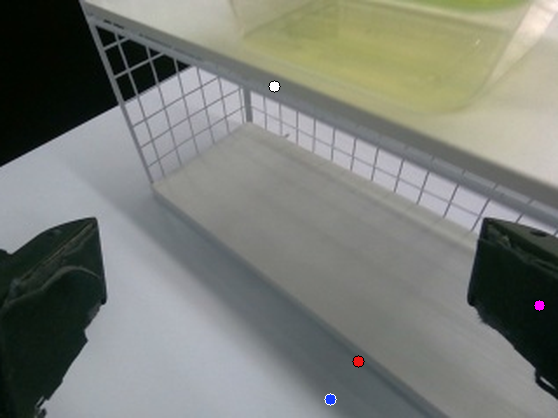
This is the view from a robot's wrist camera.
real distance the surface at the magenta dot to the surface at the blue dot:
227 mm.
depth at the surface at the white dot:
181 mm.
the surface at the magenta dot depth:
74 mm.
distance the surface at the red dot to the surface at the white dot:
211 mm.
